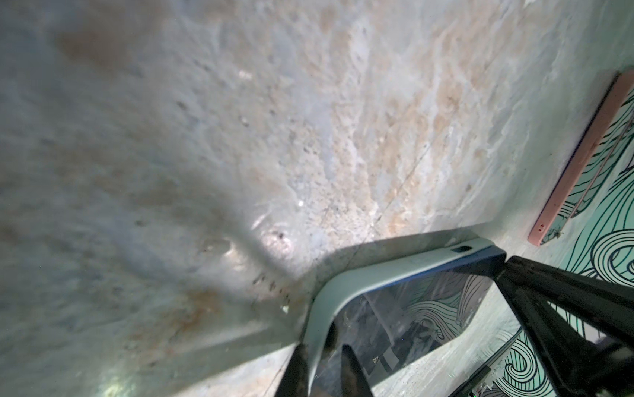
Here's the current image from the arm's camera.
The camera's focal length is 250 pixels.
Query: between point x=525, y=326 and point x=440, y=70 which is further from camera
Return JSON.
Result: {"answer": "point x=525, y=326"}
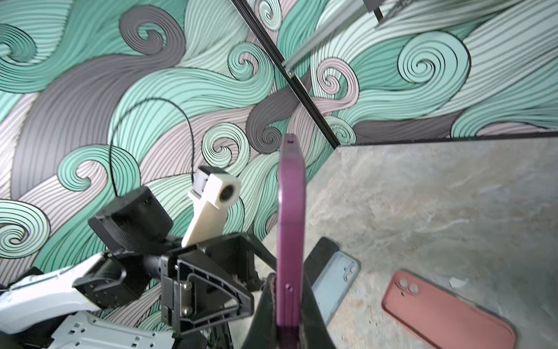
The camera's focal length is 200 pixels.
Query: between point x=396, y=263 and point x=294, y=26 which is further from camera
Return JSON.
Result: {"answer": "point x=294, y=26"}
